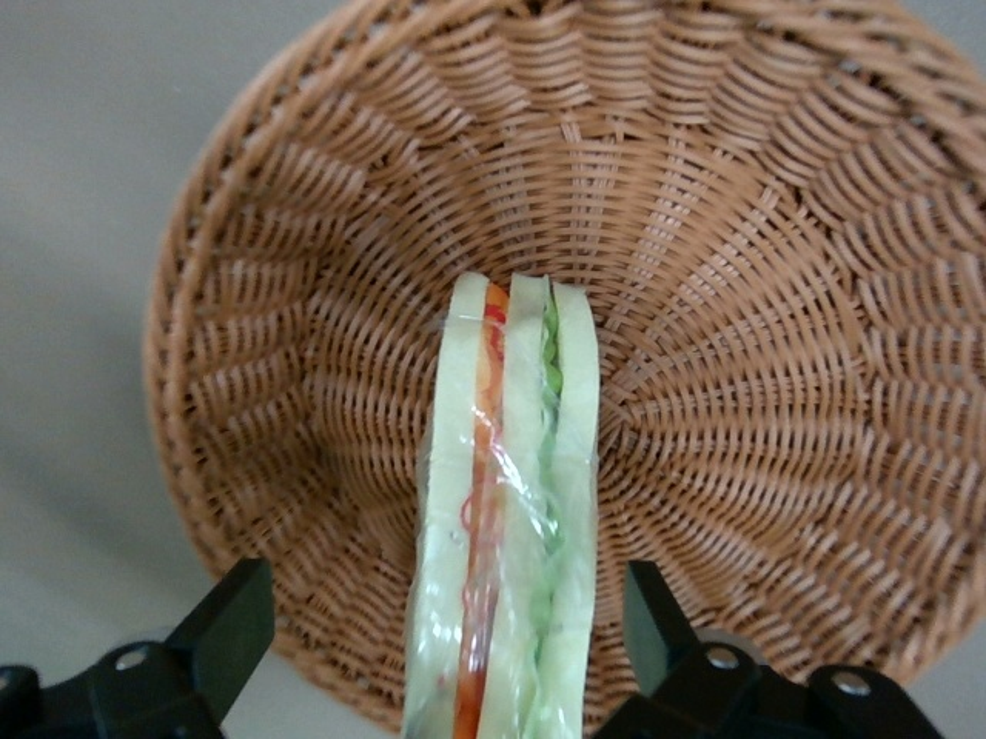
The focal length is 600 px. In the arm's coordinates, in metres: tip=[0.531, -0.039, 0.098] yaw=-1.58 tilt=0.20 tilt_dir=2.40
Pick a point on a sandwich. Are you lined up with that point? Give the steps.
Sandwich: at (509, 508)
Where the gripper would land: (452, 568)
Gap right in the image ≈ 0.015 m
Gap up in the image ≈ 0.015 m
Image right, in the arm's axes = (cos(yaw), sin(yaw)) = (cos(-1.58), sin(-1.58)) = (-0.009, -1.000)
Image up, in the arm's axes = (-sin(yaw), cos(yaw)) = (1.000, -0.009)
Move = gap right * image right + gap up * image up = 0.015 * (-0.009, -1.000) + 0.015 * (1.000, -0.009) = (0.015, -0.015) m
New position = tip + move = (0.531, -0.039) + (0.015, -0.015) = (0.546, -0.054) m
Length of the move = sqrt(0.015^2 + (-0.015)^2) = 0.021 m
Lined up (within 0.02 m)? 0.021 >= 0.02, so no
